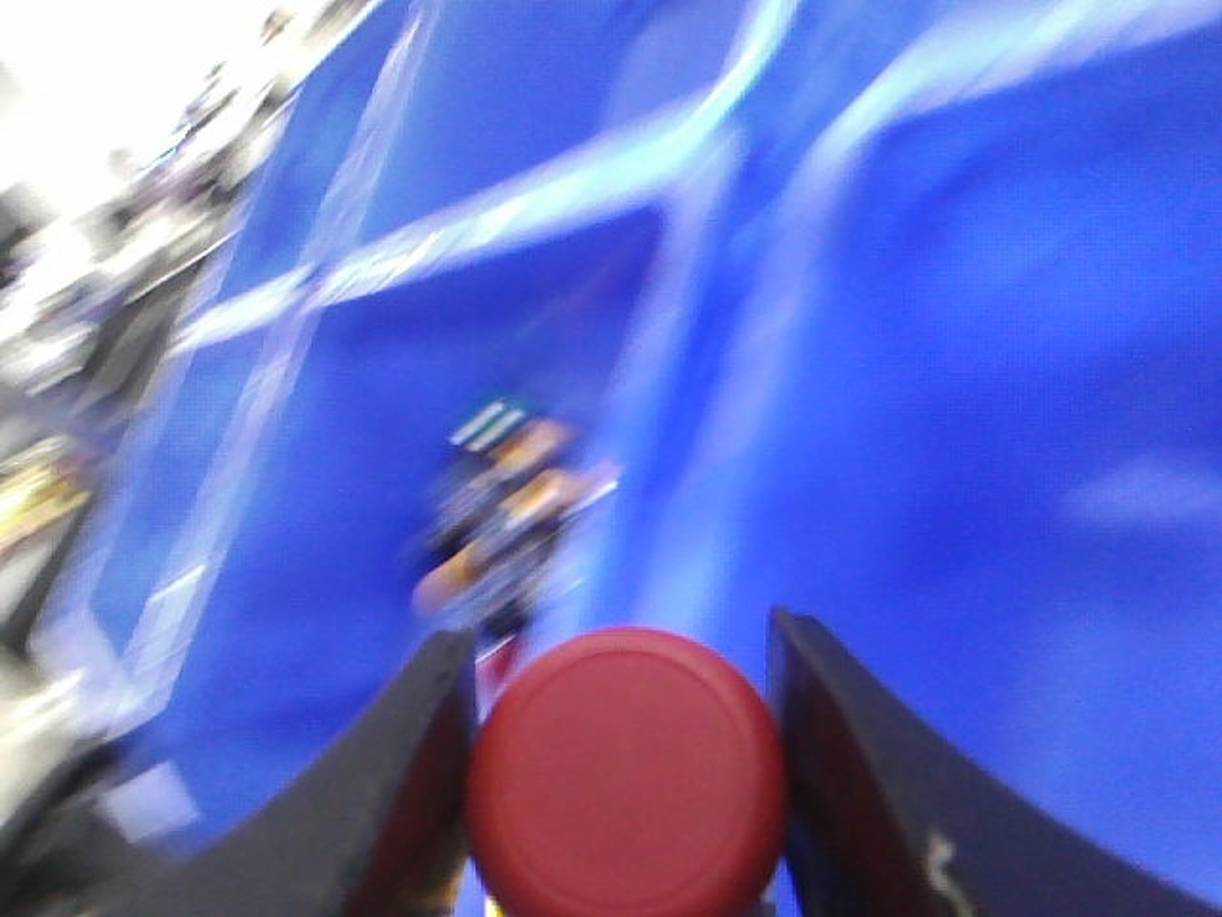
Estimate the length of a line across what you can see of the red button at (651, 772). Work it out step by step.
Actual span ≈ 3.2 cm
Edge pixels: (470, 772), (783, 772)
Span in the image = 783 − 470 = 313 px
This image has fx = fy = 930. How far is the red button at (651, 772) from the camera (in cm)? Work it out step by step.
Distance from the camera = focal length × actual span / span in the image = 930 × 3.2 / 313 = 9.5 cm
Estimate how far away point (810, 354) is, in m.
0.238
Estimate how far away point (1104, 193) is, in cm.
24.3
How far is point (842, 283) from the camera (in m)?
0.241
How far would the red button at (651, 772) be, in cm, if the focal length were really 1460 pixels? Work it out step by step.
Distance from the camera = focal length × actual span / span in the image = 1460 × 3.2 / 313 = 14.9 cm
